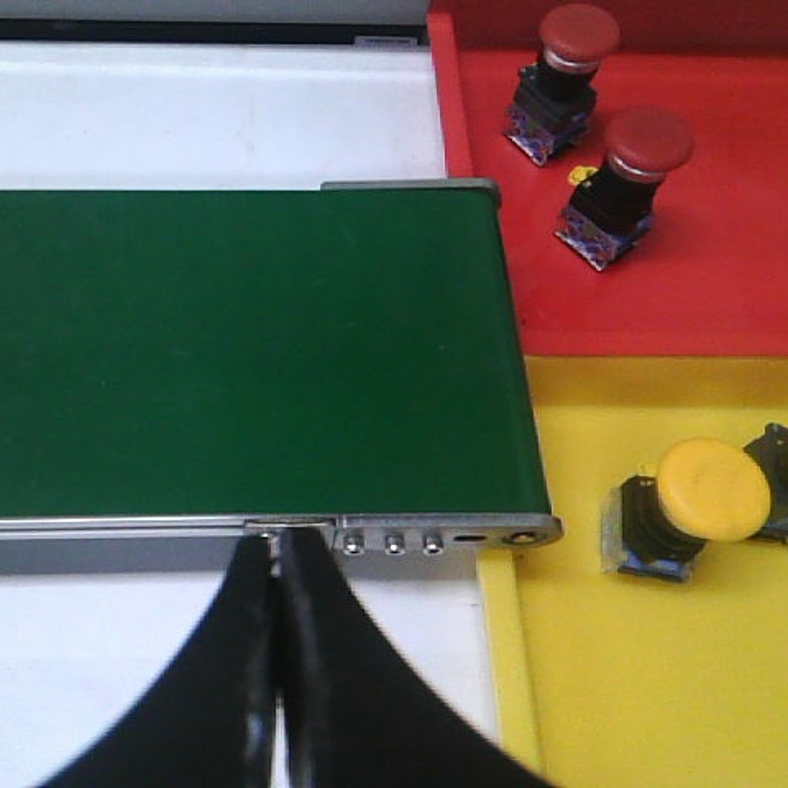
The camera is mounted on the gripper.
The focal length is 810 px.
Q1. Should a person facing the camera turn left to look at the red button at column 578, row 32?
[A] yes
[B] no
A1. A

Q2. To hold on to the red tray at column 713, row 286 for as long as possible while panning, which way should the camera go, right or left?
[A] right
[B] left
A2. A

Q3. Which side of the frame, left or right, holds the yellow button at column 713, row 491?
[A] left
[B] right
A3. B

